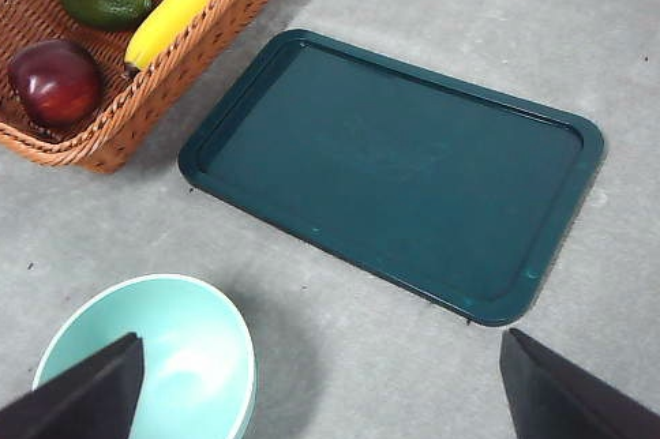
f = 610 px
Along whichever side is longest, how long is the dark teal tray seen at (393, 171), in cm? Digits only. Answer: 27
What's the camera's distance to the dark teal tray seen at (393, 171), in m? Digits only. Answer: 0.42
